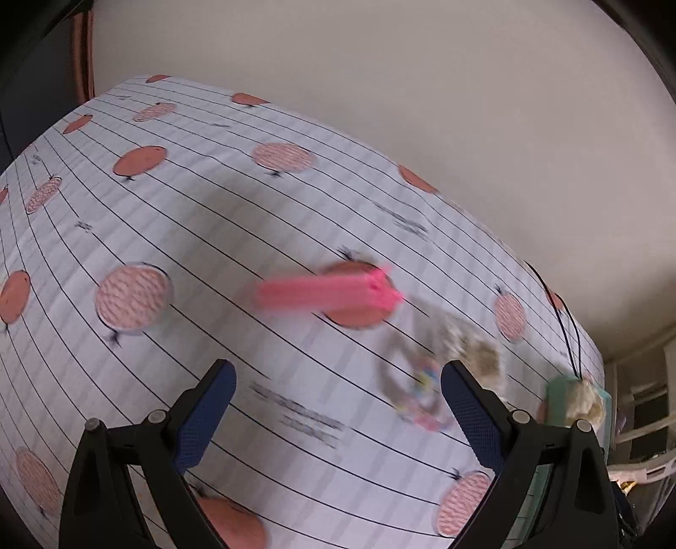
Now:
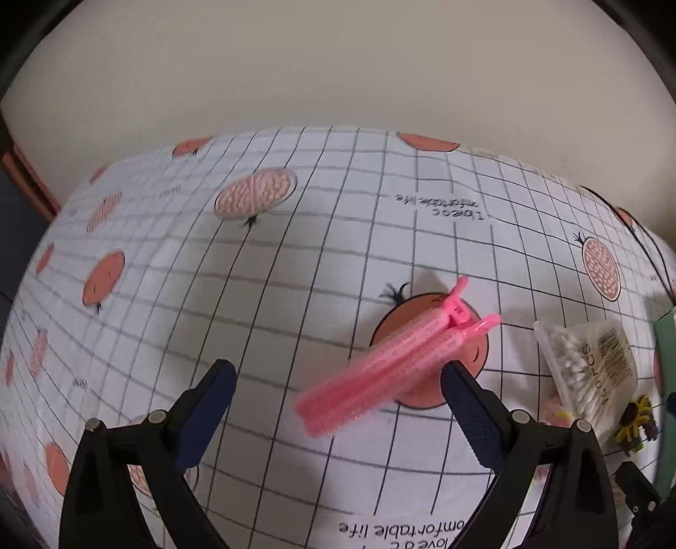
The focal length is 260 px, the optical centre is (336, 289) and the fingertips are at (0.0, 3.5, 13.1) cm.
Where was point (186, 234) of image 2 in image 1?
[224, 161]
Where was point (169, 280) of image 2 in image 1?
[201, 184]
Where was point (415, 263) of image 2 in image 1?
[368, 244]
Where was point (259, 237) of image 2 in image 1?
[275, 185]
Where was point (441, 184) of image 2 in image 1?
[410, 209]
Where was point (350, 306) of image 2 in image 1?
[316, 247]
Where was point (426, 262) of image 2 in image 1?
[376, 247]
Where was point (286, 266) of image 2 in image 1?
[285, 209]
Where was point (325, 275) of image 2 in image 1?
[308, 224]
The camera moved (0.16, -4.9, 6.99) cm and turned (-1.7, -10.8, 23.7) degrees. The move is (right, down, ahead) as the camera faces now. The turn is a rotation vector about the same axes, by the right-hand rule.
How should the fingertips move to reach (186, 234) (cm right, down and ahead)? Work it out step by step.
Match in image 1: (224, 161)
Lens distortion: too large to triangulate
Estimated depth: about 18.5 cm
Right of the camera: about -12.3 cm
Down from the camera: about -4.6 cm
From the fingertips = (right, down, depth) - fingertips = (-12.3, -4.6, 18.5) - (0.0, 3.5, 13.1) = (-12.3, -8.1, 5.4) cm
Would closing now pinch that exact spot? no
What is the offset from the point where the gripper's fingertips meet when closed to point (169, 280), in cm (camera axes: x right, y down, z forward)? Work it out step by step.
Match in image 1: (201, 184)
Lens distortion: too large to triangulate
Estimated depth: about 16.4 cm
Right of the camera: about -12.4 cm
Down from the camera: about -0.7 cm
From the fingertips = (right, down, depth) - fingertips = (-12.4, -0.7, 16.4) - (0.0, 3.5, 13.1) = (-12.4, -4.2, 3.3) cm
Would closing now pinch that exact spot? no
